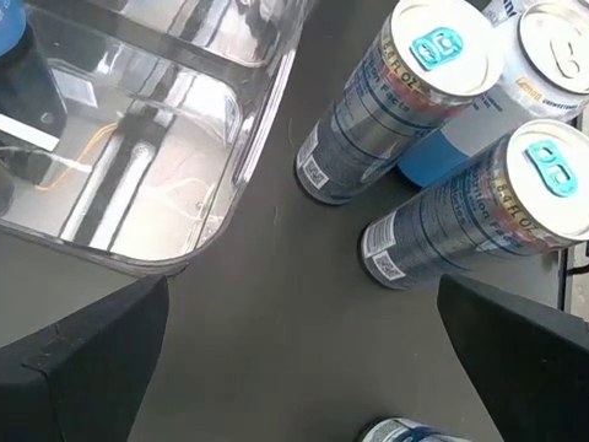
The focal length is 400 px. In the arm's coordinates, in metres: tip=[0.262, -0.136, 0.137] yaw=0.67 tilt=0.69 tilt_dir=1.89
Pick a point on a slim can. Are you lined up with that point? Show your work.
Slim can: at (560, 60)
Spot straight below the gripper: (220, 323)
Gap right in the picture ≈ 0.142 m
Gap up in the picture ≈ 0.117 m
Picture right, in the arm's axes = (cos(yaw), sin(yaw)) = (cos(0.67), sin(0.67)) = (0.784, 0.621)
Picture up, in the arm's axes = (-sin(yaw), cos(yaw)) = (-0.621, 0.784)
Move = gap right · picture right + gap up · picture up = 0.142 · (0.784, 0.621) + 0.117 · (-0.621, 0.784) = (0.039, 0.180) m
Target = tip + move = (0.262, -0.136) + (0.039, 0.180) = (0.301, 0.044) m
Length of the move = √(0.039² + 0.180²) = 0.184 m
Lined up (within 0.02 m)? 0.184 ≥ 0.02, so no
